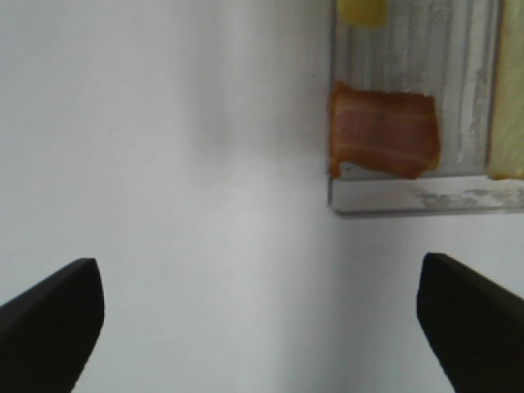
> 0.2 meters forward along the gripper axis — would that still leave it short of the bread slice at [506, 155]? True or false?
false
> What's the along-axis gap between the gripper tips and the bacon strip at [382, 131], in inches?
5.2 inches from the fingertips.
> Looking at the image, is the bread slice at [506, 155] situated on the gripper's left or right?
Going by the photo, right.
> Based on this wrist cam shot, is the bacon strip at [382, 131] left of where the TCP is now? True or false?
false
